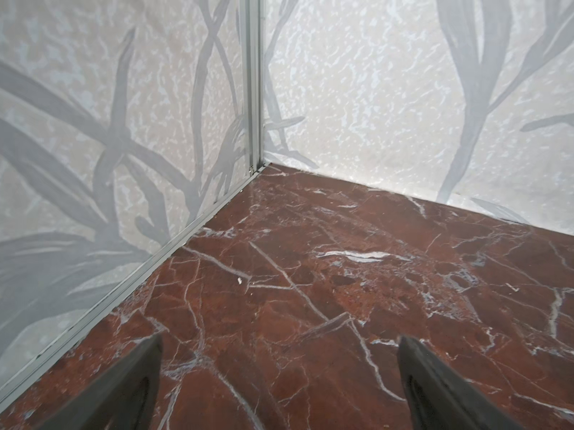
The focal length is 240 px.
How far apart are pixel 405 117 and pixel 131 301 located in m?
0.477

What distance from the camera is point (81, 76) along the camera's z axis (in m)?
0.225

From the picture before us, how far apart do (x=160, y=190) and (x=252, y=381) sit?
271 millimetres

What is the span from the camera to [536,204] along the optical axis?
418 mm

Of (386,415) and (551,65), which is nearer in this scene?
(386,415)

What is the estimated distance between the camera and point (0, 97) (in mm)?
179

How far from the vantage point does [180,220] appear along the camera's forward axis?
0.403 metres

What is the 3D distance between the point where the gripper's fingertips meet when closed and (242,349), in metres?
0.145

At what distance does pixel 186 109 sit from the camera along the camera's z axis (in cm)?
35.6

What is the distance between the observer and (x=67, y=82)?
216 millimetres

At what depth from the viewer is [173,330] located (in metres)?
0.228

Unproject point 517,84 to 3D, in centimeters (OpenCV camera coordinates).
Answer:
(32.9, -17.5, 35.8)

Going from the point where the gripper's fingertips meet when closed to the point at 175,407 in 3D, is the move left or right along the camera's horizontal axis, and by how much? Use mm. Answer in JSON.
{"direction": "left", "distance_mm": 82}

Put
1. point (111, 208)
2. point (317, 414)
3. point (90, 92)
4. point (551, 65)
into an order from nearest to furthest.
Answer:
point (317, 414), point (90, 92), point (111, 208), point (551, 65)

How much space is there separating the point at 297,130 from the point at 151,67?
28.8 centimetres

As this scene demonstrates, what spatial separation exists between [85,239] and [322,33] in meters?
0.450

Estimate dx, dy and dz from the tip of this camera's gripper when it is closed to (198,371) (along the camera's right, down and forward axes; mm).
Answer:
(-71, 75, 107)

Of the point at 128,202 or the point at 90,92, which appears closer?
the point at 90,92

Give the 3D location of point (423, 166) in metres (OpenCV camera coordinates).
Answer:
(0.249, -0.083, 0.454)

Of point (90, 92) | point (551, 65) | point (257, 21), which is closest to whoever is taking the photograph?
point (90, 92)

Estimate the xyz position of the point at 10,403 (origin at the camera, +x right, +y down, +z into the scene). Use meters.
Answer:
(-0.209, 0.134, 0.174)

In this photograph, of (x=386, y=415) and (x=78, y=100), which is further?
(x=78, y=100)

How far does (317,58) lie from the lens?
430mm

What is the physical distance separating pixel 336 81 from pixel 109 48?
34.2cm

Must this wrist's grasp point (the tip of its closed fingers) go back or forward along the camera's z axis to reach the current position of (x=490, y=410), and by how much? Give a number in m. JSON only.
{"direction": "back", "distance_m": 0.033}

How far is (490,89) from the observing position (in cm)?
37.0

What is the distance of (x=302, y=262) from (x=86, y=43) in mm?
311
